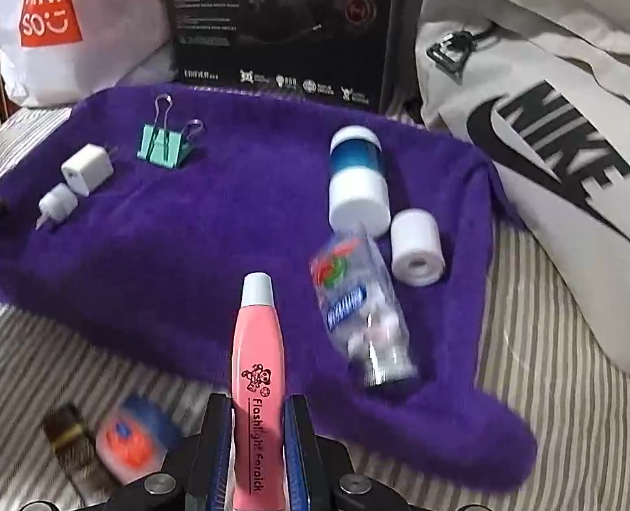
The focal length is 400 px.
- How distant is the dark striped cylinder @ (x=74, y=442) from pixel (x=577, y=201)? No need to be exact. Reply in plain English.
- From pixel (x=577, y=201) to the dark striped cylinder @ (x=74, y=442) it is 30 cm.
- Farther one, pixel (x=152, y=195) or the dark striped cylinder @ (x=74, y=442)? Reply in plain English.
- Given pixel (x=152, y=195) and the dark striped cylinder @ (x=74, y=442), the farther one from the lens is pixel (x=152, y=195).
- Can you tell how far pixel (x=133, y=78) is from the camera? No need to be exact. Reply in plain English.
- The distance between the lens and pixel (x=133, y=78) is 36 cm.
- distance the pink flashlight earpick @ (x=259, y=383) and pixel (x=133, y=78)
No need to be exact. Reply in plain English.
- distance from the pink flashlight earpick @ (x=259, y=383) to pixel (x=133, y=78) is roughly 37 cm
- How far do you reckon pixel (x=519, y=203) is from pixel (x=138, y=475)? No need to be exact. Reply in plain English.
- Measured in 3D, the distance from pixel (x=519, y=203) to pixel (x=138, y=475) is 27 cm.
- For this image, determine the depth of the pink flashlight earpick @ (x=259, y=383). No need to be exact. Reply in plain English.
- In camera coordinates, the pink flashlight earpick @ (x=259, y=383) has a depth of 11 cm.
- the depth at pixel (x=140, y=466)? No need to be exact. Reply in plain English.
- In this image, the depth of pixel (x=140, y=466) is roughly 14 cm.
